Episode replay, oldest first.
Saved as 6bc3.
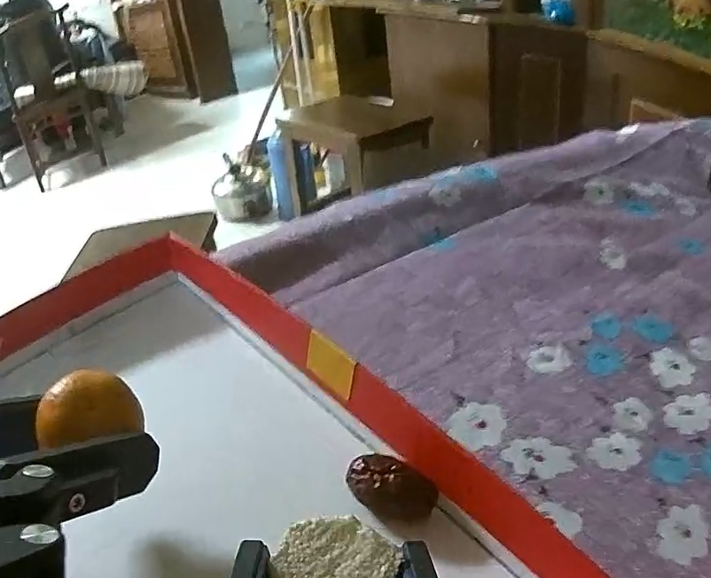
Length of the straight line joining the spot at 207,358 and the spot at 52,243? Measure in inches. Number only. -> 86.4
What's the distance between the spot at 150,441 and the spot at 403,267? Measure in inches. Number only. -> 7.1
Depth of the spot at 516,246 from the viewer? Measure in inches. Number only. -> 11.9
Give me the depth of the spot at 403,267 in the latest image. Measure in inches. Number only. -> 11.5
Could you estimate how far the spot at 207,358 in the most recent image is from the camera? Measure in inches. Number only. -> 8.7
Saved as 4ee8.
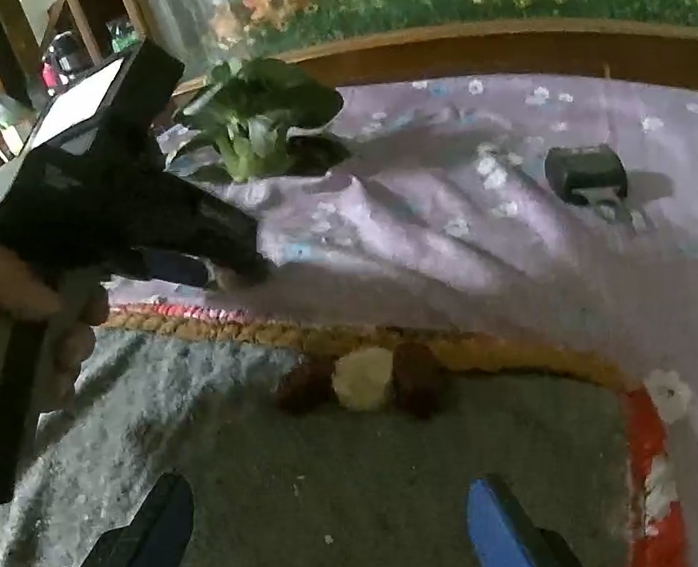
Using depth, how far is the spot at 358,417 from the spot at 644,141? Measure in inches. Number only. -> 13.3
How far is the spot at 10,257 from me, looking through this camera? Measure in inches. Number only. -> 5.5
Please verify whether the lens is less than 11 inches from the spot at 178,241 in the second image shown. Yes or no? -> Yes
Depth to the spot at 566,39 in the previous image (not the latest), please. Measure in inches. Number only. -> 47.1
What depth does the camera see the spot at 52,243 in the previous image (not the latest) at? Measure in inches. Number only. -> 80.6
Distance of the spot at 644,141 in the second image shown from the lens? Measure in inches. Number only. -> 13.6
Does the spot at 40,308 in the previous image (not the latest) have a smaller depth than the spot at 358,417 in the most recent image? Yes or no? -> No
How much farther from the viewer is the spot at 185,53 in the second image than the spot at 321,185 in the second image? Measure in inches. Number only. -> 40.2
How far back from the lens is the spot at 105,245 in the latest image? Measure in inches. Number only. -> 6.3
